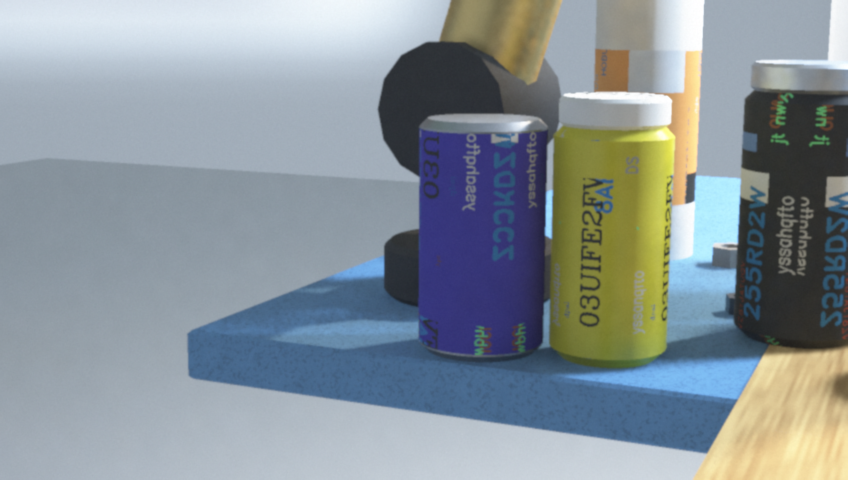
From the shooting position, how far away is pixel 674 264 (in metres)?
0.897

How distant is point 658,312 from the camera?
632 millimetres

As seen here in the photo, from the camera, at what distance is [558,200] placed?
0.632m

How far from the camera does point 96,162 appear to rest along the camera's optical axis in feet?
21.406

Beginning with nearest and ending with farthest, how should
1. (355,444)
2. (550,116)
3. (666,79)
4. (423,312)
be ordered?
1. (423,312)
2. (550,116)
3. (666,79)
4. (355,444)

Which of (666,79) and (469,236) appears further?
(666,79)

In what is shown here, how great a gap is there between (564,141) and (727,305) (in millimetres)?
192

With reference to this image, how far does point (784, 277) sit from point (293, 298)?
29.8 centimetres

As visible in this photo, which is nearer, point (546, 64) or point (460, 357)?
point (460, 357)

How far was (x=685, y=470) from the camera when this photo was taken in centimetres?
217.4

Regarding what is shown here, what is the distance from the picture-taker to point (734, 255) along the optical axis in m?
0.881

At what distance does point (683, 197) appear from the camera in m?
0.908

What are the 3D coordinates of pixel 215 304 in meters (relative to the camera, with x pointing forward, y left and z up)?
(3.384, 0.559, -0.173)

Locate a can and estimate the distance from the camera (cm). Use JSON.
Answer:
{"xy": [482, 235], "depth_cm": 62.7}

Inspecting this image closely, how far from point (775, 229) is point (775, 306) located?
0.134 feet

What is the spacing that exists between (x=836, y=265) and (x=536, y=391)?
0.172 meters

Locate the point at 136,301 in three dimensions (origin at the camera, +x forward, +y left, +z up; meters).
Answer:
(3.414, 0.778, -0.167)

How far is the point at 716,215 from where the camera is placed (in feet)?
3.658
